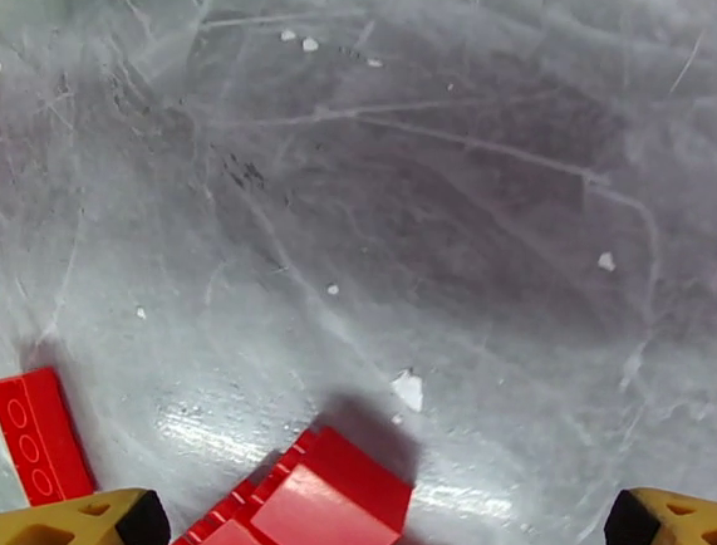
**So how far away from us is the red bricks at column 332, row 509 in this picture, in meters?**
Roughly 0.145 meters from the viewpoint.

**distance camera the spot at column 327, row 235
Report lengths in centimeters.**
About 17.1 centimeters from the camera.

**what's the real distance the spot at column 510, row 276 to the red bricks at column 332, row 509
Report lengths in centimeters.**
Roughly 8.9 centimeters.

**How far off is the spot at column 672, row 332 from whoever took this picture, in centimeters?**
I'd estimate 14.9 centimeters.

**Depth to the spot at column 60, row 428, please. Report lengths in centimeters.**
The spot at column 60, row 428 sits about 19.2 centimeters away.

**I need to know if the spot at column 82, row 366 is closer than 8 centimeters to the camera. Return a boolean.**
false

